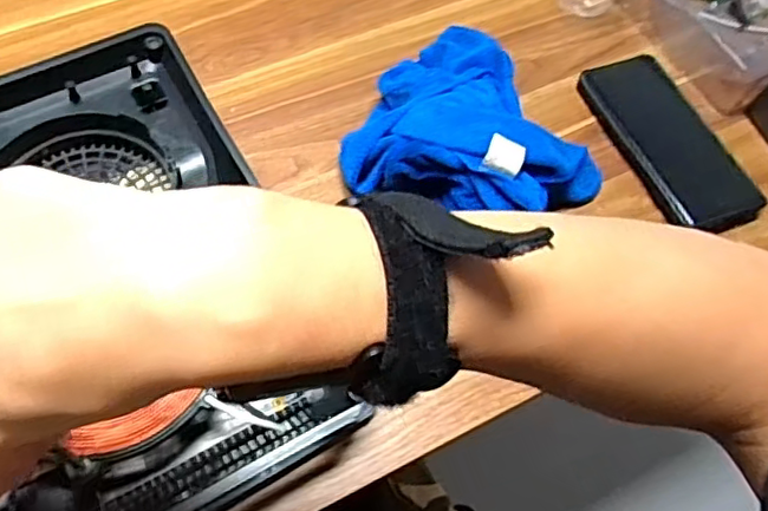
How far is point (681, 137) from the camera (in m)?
0.59
